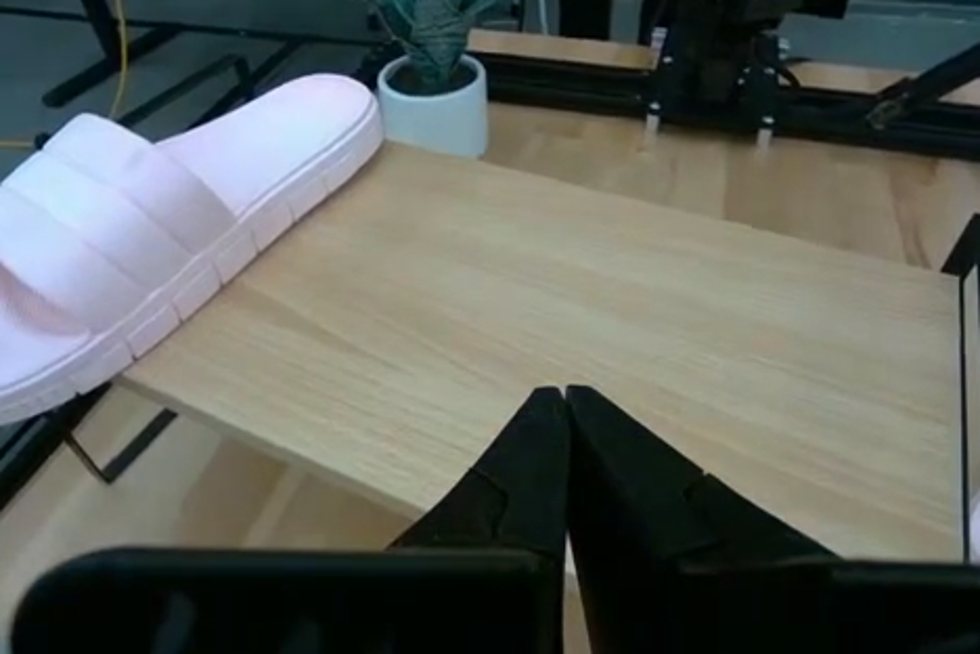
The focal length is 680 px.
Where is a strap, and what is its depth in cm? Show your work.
Position in the image: (34, 246)
Opposite edges: (28, 286), (71, 232)
Apparent span = √((71 - 28)² + (286 - 232)²) = 69 px
True span ≈ 2.6 cm
Depth = focal length × true span / apparent span = 680 × 2.6 / 69 = 25.6 cm
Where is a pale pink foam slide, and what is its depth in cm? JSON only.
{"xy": [128, 221], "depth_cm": 26.9}
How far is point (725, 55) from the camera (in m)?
0.638
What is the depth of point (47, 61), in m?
3.061
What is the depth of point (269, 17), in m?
3.353
